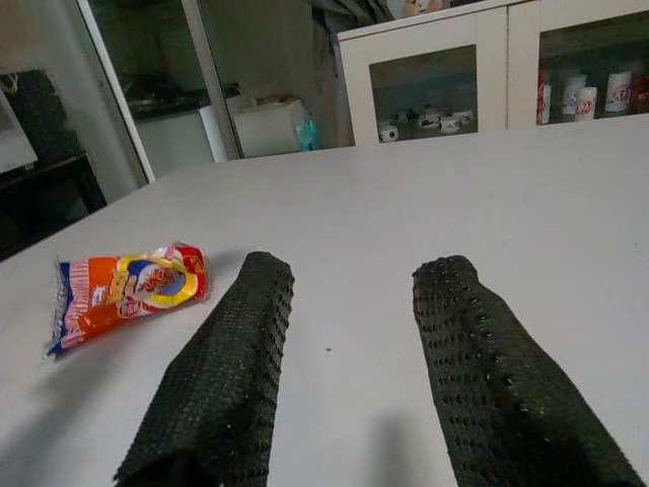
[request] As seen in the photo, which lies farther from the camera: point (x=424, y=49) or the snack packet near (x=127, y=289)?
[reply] point (x=424, y=49)
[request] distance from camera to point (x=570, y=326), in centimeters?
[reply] 21.8
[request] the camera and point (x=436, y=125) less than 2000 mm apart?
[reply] Yes
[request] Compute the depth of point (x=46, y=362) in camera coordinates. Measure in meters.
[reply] 0.291
